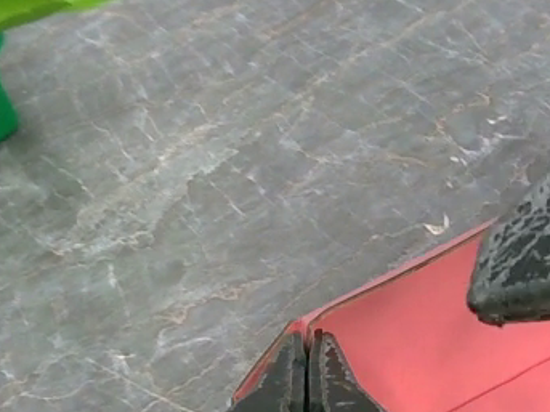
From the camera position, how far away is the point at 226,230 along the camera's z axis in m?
0.285

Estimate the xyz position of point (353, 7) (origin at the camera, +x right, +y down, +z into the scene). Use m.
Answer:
(0.046, -0.114, 0.373)

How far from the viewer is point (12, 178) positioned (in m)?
0.318

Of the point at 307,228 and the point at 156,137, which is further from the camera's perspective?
the point at 156,137

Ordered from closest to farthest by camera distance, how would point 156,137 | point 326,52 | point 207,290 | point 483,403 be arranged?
point 483,403 < point 207,290 < point 156,137 < point 326,52

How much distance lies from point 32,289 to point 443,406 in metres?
0.180

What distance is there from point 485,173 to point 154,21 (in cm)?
21.2

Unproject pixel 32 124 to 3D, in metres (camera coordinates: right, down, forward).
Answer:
(-0.125, -0.042, 0.340)

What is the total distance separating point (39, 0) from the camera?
253mm

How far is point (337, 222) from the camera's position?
0.281 m

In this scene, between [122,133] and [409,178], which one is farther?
[122,133]

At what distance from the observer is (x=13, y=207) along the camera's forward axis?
1.006 feet

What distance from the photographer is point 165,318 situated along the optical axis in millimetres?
261

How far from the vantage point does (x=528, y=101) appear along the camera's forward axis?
0.313 meters

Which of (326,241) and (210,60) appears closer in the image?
(326,241)

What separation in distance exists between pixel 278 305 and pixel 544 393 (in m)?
0.108

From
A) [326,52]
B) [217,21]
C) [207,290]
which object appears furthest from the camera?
[217,21]

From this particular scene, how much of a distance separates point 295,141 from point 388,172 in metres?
0.049

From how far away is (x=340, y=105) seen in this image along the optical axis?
0.325 m

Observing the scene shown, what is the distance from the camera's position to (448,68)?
33.4cm

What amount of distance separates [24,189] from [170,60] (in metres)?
0.107

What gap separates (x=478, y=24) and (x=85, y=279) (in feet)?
0.815

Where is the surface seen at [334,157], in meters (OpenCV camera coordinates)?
(0.029, -0.023, 0.304)
